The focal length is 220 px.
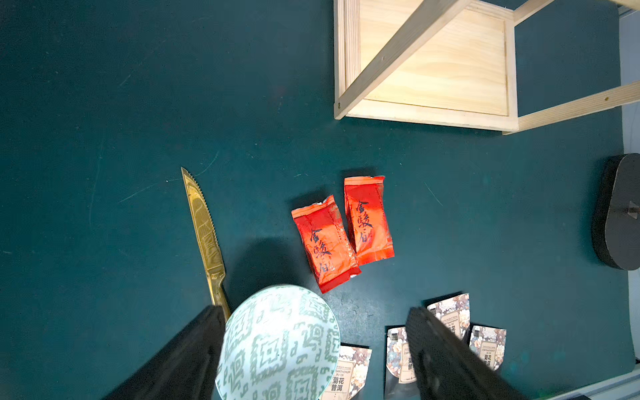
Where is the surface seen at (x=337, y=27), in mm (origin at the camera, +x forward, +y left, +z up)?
(282, -26, 195)

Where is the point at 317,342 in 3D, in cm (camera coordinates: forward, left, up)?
(24.8, -0.1, -15.5)

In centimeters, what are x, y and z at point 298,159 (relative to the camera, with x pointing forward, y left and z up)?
(27.8, 2.2, 3.9)

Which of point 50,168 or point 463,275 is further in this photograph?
point 463,275

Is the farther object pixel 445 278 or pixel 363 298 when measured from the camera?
pixel 445 278

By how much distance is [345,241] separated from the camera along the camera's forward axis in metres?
0.26

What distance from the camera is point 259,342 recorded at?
0.809 feet

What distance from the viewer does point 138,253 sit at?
229 millimetres

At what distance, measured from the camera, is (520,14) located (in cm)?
34.1

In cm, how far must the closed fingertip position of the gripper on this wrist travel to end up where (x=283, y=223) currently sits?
18.0

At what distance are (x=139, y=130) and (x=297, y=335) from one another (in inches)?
10.59

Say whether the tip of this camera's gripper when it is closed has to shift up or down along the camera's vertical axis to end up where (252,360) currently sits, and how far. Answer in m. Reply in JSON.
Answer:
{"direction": "down", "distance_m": 0.117}

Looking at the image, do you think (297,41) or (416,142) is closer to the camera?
(297,41)

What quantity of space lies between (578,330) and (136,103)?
0.76 m

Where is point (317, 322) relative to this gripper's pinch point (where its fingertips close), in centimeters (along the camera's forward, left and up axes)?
(15.4, -0.1, -8.4)

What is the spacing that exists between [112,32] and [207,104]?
109 millimetres

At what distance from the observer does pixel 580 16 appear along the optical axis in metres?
0.44

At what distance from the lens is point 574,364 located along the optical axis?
1.313ft

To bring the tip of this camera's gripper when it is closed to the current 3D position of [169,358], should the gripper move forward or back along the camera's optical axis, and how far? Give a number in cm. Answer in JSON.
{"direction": "back", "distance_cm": 2.7}

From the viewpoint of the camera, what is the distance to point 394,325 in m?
0.31

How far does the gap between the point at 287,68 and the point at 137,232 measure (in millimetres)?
239

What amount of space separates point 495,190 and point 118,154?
20.13 inches

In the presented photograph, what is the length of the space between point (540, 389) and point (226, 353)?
516 mm

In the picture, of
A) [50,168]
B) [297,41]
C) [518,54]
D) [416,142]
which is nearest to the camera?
[50,168]

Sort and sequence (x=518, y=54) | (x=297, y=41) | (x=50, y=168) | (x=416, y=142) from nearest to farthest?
(x=50, y=168) → (x=297, y=41) → (x=416, y=142) → (x=518, y=54)

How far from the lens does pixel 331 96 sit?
0.29 metres

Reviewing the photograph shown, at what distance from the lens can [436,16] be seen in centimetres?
12.9
